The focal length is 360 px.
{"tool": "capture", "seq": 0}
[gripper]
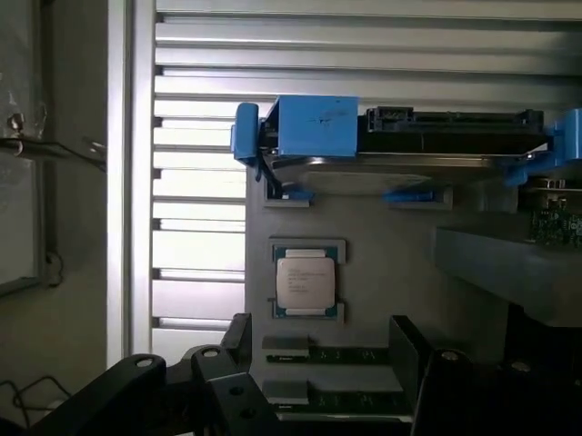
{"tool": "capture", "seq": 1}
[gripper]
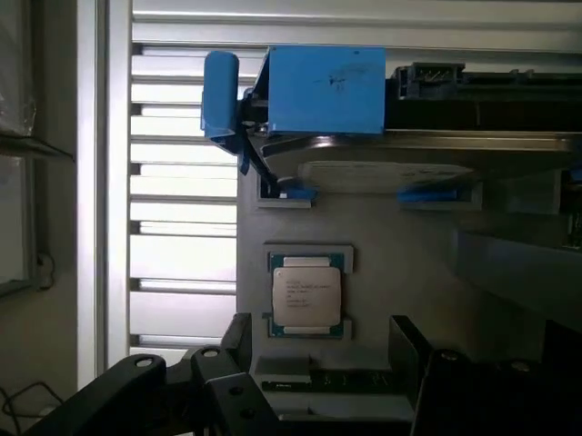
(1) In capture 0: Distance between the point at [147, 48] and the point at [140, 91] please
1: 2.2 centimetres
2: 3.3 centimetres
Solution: 2
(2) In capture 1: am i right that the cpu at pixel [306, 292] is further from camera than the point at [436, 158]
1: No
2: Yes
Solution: 2
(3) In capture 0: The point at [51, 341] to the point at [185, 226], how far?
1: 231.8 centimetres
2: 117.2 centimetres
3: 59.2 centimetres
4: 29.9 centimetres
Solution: 2
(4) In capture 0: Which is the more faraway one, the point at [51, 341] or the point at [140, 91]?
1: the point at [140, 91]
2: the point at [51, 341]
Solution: 2
